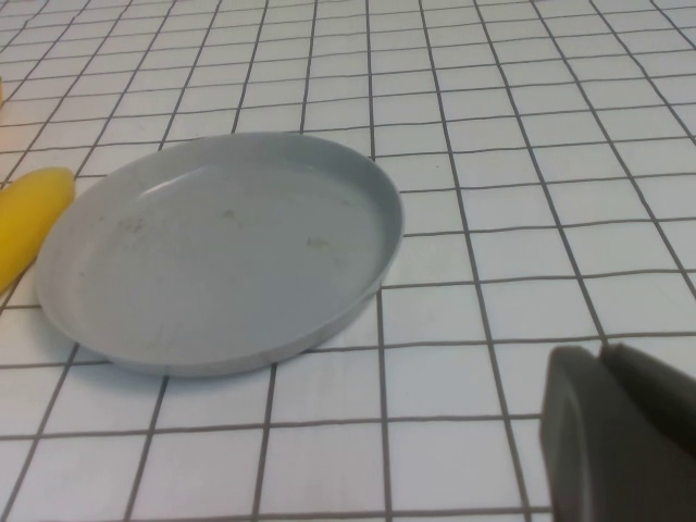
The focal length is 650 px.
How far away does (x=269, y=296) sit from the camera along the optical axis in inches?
12.13

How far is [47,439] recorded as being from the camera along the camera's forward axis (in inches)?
10.32

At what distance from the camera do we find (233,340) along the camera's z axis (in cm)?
28.9

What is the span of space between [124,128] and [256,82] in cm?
10.2

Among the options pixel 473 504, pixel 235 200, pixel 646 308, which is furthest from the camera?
pixel 235 200

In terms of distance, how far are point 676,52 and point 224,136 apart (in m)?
0.326

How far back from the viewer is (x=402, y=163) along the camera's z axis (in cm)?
38.8

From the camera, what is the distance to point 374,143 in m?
0.407

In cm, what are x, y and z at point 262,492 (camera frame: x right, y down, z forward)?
(-2.7, 8.1, 23.7)

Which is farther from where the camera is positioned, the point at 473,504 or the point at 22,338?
the point at 22,338

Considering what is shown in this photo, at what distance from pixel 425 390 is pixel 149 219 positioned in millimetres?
188

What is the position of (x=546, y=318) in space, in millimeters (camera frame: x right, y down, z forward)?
(91, 22, 289)

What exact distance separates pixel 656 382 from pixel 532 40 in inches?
17.85

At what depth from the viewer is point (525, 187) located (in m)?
0.361

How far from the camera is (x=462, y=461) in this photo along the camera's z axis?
24.0cm

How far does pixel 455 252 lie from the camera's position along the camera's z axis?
0.326 m

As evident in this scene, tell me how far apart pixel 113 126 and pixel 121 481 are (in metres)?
0.282

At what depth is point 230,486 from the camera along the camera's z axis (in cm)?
23.9

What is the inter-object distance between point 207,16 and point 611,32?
342 mm

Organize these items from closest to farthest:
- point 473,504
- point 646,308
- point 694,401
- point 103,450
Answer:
point 694,401 → point 473,504 → point 103,450 → point 646,308

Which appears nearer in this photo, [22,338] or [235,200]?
[22,338]

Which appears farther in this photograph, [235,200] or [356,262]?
[235,200]

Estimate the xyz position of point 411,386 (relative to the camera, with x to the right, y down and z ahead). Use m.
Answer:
(0.030, 0.048, 0.267)
